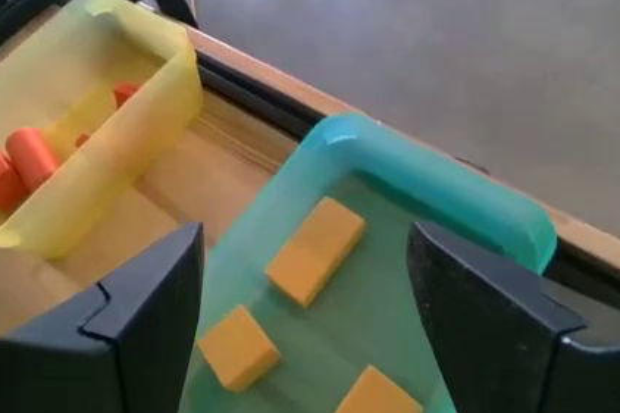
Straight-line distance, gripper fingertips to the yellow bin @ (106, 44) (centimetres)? 35.9
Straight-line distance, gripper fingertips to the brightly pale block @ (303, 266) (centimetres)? 17.2
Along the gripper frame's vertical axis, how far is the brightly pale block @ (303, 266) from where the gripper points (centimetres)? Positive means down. 9.9
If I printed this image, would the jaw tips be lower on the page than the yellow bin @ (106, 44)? yes
